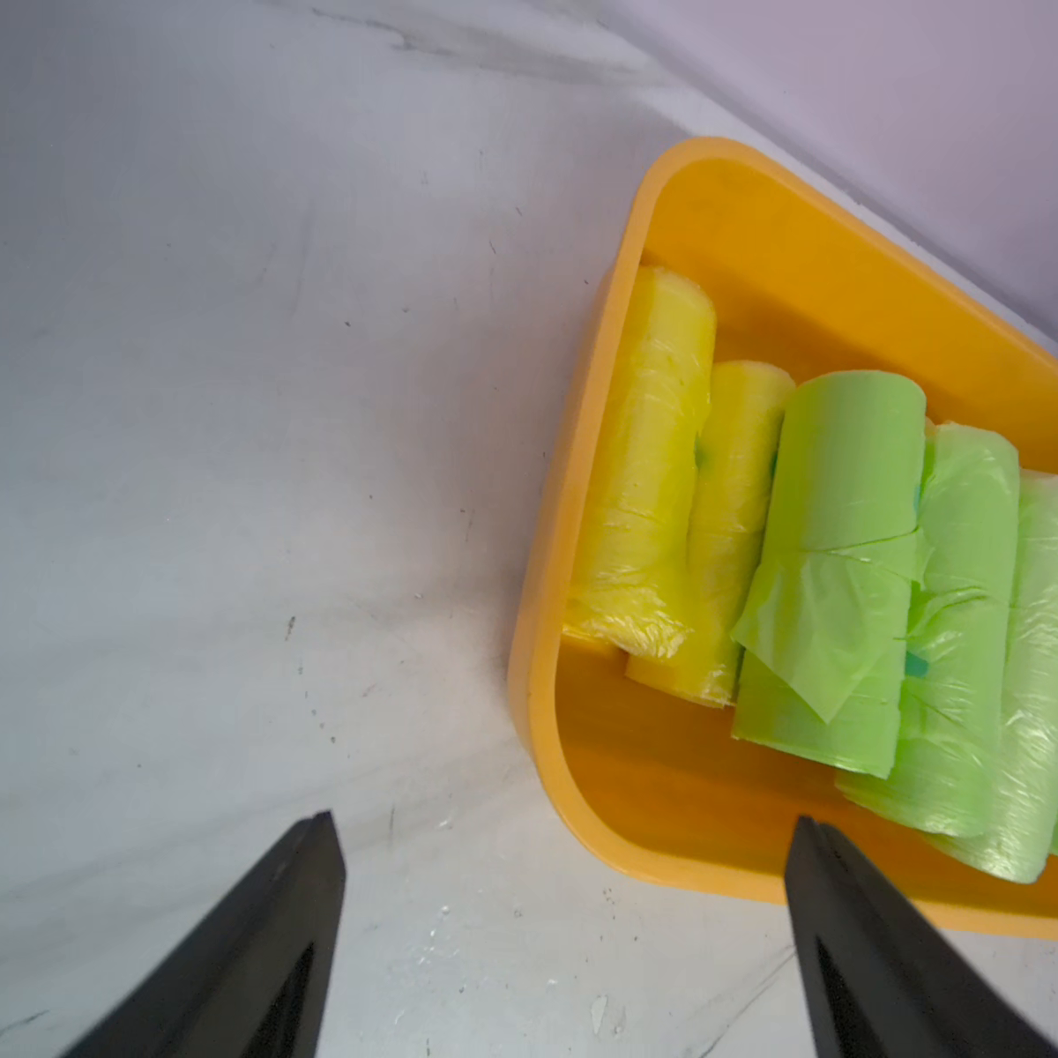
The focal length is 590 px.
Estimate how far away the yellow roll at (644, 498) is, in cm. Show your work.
Actual size ≈ 13.3 cm
Edge pixels: (624, 649), (674, 273)
Size in the image = √((674 − 624)² + (649 − 273)²) = 379 px
Distance = focal length × actual size ÷ size in the image = 590 × 13.3 ÷ 379 = 20.7 cm
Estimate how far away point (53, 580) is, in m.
0.18
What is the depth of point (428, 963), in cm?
20.2
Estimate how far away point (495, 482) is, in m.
0.24
